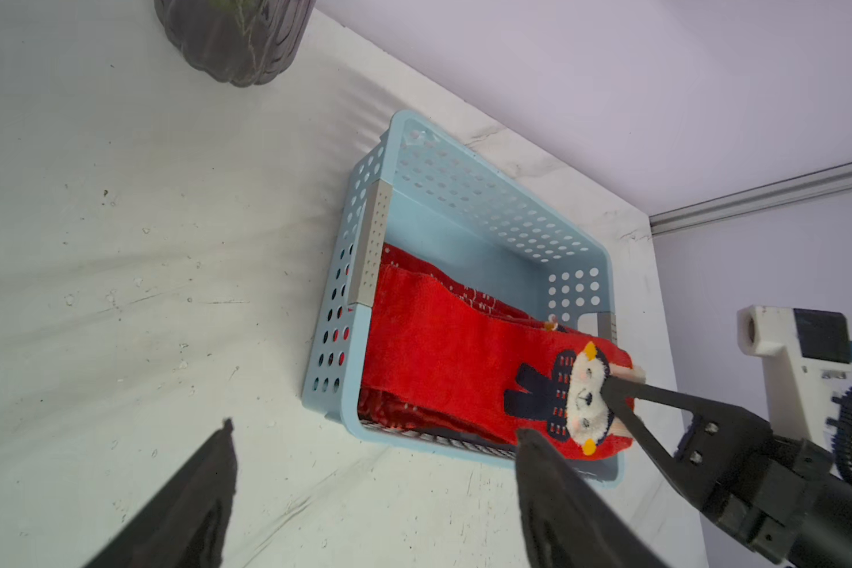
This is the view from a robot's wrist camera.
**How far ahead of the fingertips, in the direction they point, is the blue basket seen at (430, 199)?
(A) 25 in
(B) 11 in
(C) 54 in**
(B) 11 in

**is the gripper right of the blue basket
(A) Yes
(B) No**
(B) No

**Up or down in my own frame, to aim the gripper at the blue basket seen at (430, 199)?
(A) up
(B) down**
(B) down

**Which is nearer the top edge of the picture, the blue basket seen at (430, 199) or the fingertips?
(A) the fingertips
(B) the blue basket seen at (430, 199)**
(B) the blue basket seen at (430, 199)

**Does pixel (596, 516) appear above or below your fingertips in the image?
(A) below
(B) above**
(A) below

